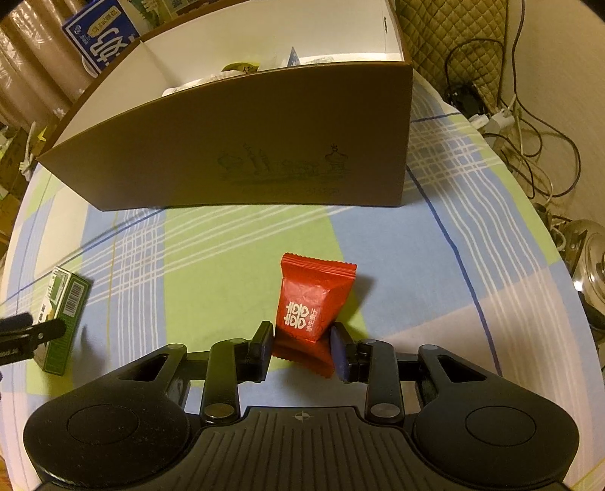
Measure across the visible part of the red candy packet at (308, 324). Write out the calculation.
True size ≈ 5.3 cm
Endpoints: (302, 362), (319, 259)
Apparent size = √((319 - 302)² + (362 - 259)²) = 104 px
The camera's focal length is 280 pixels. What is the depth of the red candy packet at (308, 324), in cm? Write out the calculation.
Distance from the camera = focal length · true size / apparent size = 280 · 5.3 / 104 = 14.3 cm
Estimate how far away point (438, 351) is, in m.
0.083
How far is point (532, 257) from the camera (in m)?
0.156
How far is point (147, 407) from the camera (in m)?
0.053
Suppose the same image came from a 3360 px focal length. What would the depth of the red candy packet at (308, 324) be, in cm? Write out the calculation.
Distance from the camera = focal length · true size / apparent size = 3360 · 5.3 / 104 = 171.2 cm
